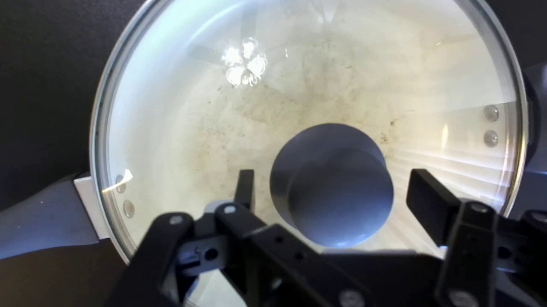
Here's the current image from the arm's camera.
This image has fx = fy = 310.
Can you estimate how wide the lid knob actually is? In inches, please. 2.6 inches
